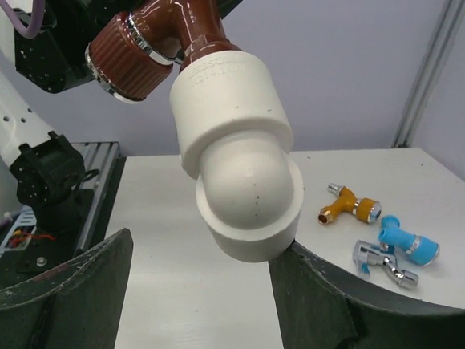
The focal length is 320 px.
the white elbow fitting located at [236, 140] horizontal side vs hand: Right
